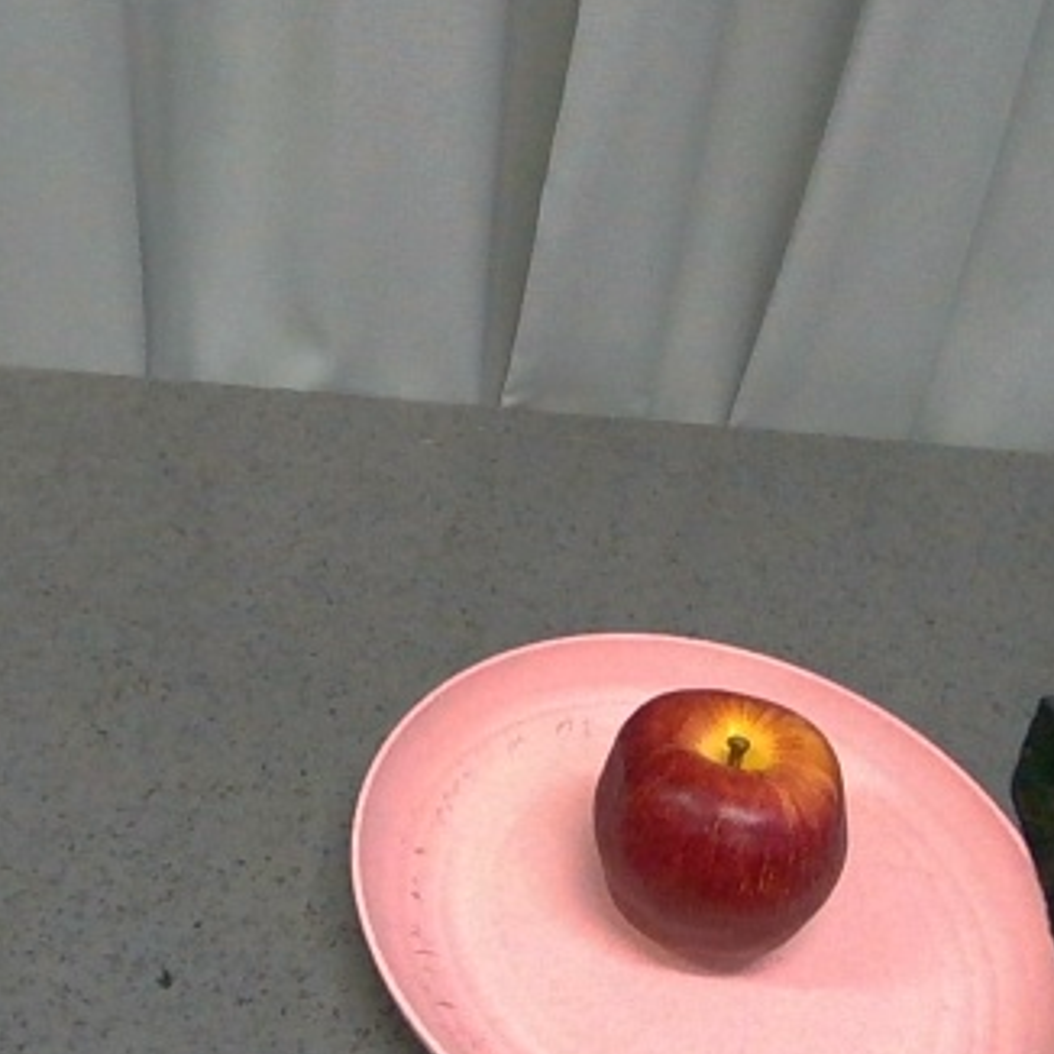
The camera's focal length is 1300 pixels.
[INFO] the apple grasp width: 7.3 cm.
